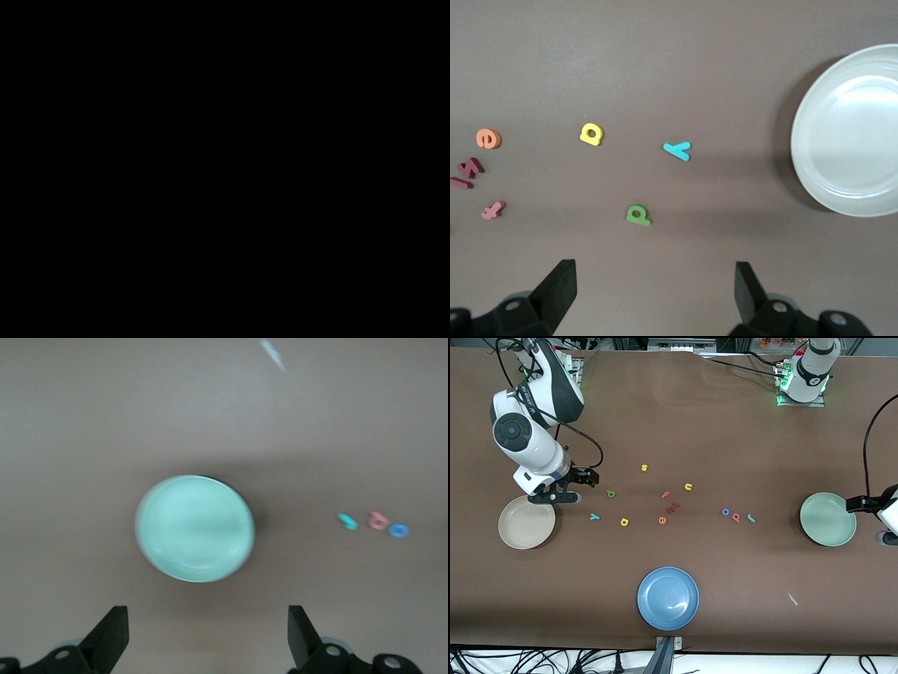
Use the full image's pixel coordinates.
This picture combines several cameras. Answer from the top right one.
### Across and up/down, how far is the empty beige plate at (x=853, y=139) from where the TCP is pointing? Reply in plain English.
231 mm right and 76 mm up.

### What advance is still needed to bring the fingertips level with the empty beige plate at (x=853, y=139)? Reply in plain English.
174 mm forward.

